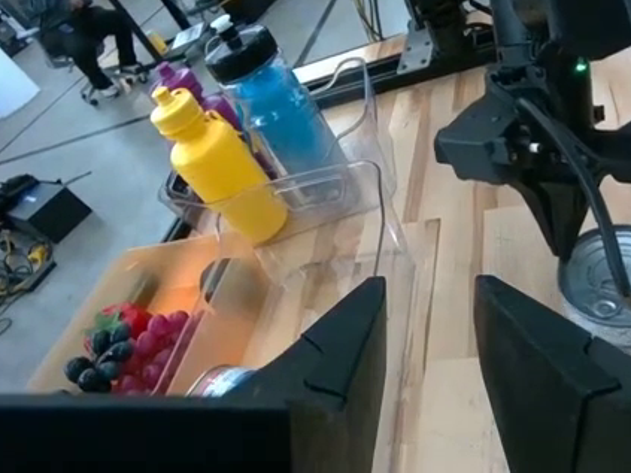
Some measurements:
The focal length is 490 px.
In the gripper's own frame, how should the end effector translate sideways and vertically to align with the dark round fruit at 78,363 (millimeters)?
284 mm left and 216 mm down
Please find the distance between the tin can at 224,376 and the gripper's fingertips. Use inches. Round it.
about 11 in
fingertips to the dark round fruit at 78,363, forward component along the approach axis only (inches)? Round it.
about 10 in
